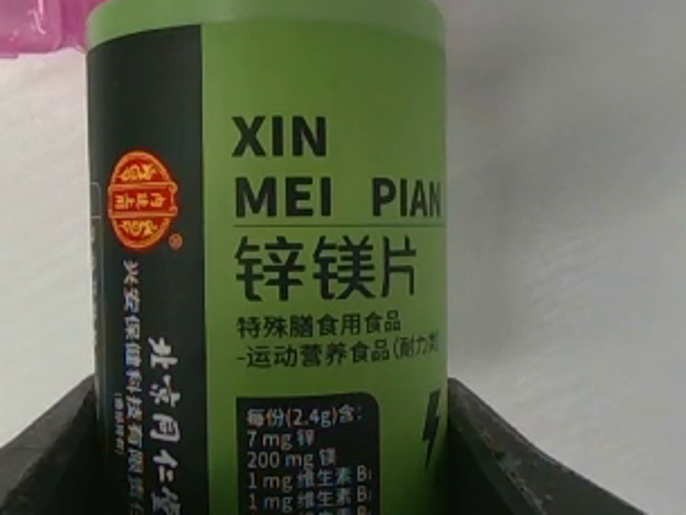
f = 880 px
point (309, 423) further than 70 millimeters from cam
Yes.
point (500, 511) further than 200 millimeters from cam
No.
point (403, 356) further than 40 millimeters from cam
Yes.
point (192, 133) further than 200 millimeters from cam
No.
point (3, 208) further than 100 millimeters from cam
Yes.
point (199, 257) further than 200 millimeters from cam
No.
